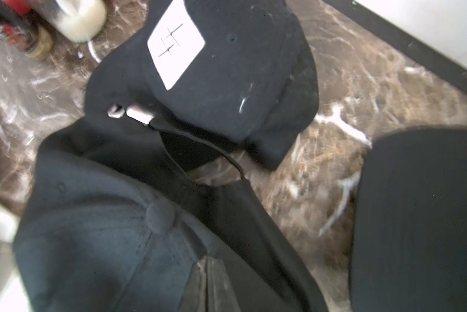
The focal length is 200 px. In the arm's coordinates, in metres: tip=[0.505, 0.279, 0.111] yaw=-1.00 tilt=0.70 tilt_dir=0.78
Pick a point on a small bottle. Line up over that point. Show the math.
Small bottle: at (67, 2)
Going straight down, the gripper lands at: (208, 270)
Error right in the picture ≈ -0.169 m
Error up in the picture ≈ 0.232 m
Picture right, in the arm's axes = (cos(yaw), sin(yaw)) = (cos(-1.00), sin(-1.00)) = (0.540, -0.841)
Picture up, in the arm's axes = (-sin(yaw), cos(yaw)) = (0.841, 0.540)
Move = error right * picture right + error up * picture up = -0.169 * (0.540, -0.841) + 0.232 * (0.841, 0.540) = (0.104, 0.267) m
Goal = tip + move = (0.505, 0.279) + (0.104, 0.267) = (0.609, 0.546) m
Length of the move = sqrt(0.104^2 + 0.267^2) = 0.287 m
Lined up before moving (within 0.02 m)? 0.287 >= 0.02, so no
